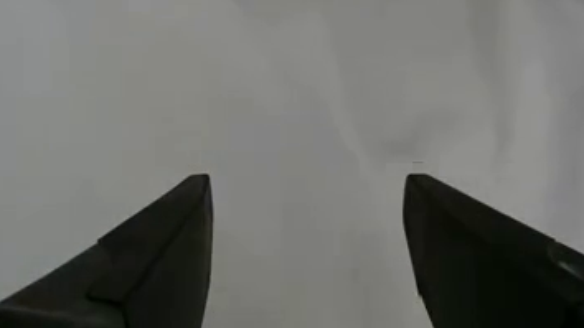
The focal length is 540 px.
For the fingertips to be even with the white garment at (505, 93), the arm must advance 11 centimeters.
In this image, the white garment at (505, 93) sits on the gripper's right.
